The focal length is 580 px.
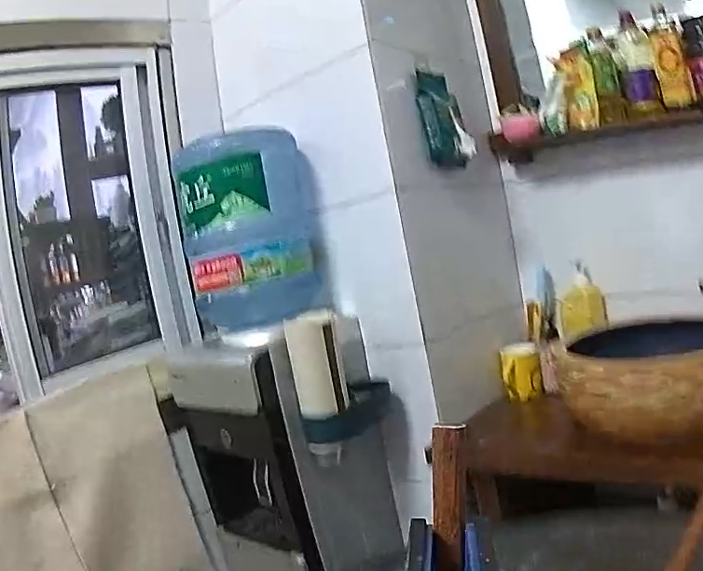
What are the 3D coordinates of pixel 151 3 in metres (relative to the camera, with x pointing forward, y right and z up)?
(1.264, -0.520, 0.722)

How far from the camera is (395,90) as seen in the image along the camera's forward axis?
3.581 ft

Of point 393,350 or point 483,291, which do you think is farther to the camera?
point 483,291

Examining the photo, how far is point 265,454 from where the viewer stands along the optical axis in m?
1.023

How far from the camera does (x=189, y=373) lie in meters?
1.126

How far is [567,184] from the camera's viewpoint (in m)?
1.233

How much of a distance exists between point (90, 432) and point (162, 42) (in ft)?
3.012

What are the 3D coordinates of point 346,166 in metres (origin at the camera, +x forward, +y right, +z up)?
(1.137, -0.014, 0.239)

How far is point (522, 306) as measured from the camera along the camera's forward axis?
1.349 metres

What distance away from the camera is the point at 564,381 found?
0.903 metres

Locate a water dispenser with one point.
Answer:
(260, 418)

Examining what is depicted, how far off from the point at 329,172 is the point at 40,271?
0.647m

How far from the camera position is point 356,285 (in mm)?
1171

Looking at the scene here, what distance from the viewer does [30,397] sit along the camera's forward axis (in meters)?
1.021

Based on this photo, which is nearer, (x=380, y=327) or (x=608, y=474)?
(x=608, y=474)

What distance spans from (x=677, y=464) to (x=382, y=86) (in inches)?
33.24

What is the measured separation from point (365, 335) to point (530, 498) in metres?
0.470

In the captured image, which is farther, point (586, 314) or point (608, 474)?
point (586, 314)
